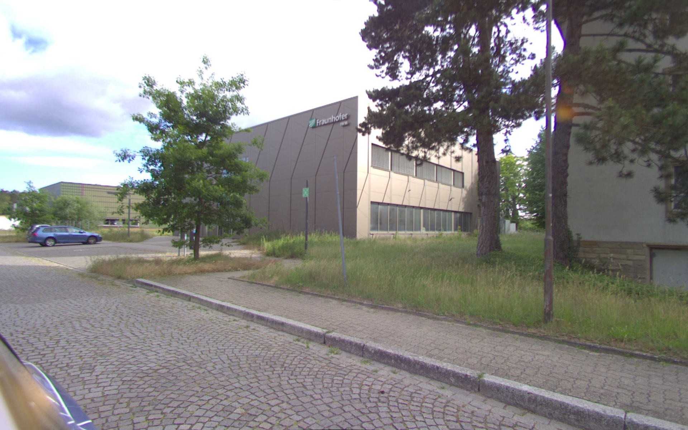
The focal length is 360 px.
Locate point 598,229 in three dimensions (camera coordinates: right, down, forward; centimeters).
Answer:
(1098, 63, 1512)

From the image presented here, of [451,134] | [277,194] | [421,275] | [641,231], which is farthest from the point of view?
[277,194]

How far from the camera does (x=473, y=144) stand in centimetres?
938

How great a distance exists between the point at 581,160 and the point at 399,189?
13.6 meters

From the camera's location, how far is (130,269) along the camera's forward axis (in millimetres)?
10654

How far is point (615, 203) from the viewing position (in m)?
14.8

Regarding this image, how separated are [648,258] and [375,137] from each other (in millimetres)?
11988

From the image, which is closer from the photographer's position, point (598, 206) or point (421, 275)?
point (421, 275)

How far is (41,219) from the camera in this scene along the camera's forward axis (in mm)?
33946

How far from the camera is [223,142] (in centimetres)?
1311

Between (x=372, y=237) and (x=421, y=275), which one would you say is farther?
(x=372, y=237)

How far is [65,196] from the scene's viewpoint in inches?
2637

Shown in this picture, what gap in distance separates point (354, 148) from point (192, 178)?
46.7 feet

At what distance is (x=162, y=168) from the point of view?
1219 centimetres

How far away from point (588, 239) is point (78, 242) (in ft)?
108

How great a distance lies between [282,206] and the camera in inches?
1133

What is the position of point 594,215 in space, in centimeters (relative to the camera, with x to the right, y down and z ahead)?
(1087, 6, 1520)

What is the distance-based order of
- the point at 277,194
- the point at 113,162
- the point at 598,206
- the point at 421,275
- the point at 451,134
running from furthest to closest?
the point at 277,194
the point at 598,206
the point at 113,162
the point at 451,134
the point at 421,275

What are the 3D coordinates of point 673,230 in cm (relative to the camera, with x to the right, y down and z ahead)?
(1268, 62, 1355)

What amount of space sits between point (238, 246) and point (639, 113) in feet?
74.6

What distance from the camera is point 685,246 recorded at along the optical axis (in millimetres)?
13365

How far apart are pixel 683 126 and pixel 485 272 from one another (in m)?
4.93

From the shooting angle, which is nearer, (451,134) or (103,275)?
(451,134)
